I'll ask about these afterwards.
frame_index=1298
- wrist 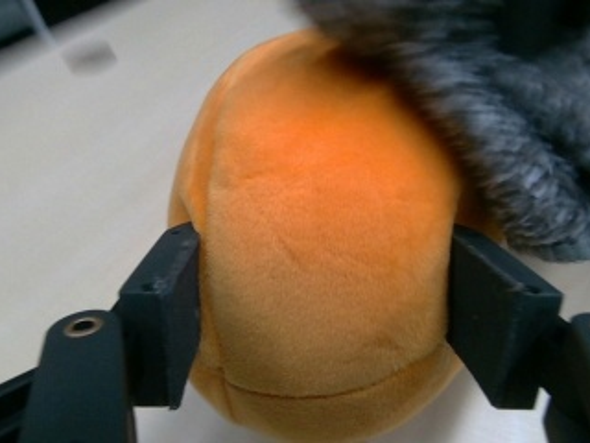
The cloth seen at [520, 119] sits 0.096 meters from the camera.
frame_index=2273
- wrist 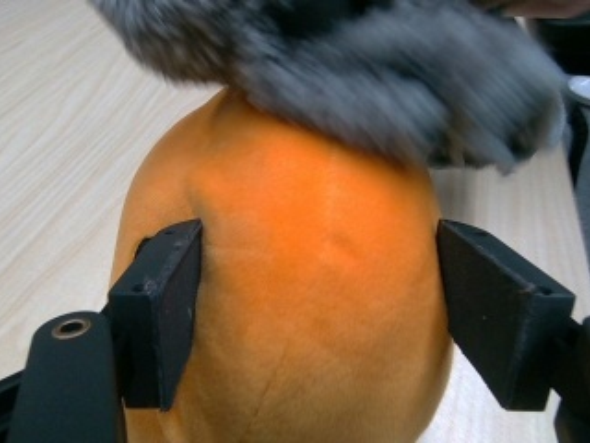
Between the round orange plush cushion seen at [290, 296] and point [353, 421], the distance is 0.028 meters.
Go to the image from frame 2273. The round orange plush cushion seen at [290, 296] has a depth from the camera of 0.078 meters.
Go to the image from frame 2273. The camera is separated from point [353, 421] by 0.079 meters.
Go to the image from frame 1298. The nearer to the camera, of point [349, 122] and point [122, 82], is point [349, 122].
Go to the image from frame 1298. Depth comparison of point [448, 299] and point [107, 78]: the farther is point [107, 78].
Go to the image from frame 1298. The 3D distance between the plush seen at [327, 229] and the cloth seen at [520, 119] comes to 0.056 meters.
